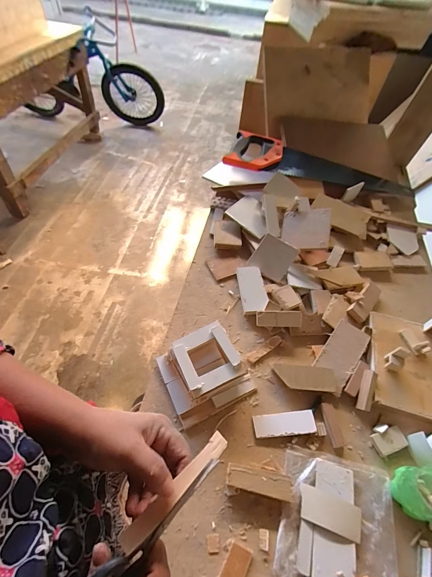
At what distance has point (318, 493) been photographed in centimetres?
38.5

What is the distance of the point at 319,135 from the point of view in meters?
0.738

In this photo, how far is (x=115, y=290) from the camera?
5.290ft

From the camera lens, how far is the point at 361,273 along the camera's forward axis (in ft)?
2.071

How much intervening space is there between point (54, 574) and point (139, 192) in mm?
2199

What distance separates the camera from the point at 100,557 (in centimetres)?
24.4

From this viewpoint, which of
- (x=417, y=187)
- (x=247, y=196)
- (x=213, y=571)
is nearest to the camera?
(x=213, y=571)

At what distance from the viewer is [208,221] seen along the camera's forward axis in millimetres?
681

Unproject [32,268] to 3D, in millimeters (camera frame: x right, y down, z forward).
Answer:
(-1099, -117, 1697)

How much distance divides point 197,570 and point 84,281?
1.539 metres

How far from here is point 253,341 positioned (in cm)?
51.7

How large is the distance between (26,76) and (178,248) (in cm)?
129.9

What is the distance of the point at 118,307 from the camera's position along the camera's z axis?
1549 millimetres

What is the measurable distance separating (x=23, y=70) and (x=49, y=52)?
0.231 meters

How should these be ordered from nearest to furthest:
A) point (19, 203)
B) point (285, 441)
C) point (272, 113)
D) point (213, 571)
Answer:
point (213, 571) < point (285, 441) < point (272, 113) < point (19, 203)

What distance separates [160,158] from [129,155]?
283mm

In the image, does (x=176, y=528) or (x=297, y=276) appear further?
(x=297, y=276)

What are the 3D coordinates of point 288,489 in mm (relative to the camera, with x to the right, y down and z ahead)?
(98, 270, 381)

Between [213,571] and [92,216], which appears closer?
[213,571]

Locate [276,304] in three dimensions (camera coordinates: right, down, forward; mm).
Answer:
(114, 30, 532)

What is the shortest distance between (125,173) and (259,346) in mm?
2189

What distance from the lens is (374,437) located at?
43.5cm

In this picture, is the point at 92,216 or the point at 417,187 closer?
the point at 417,187
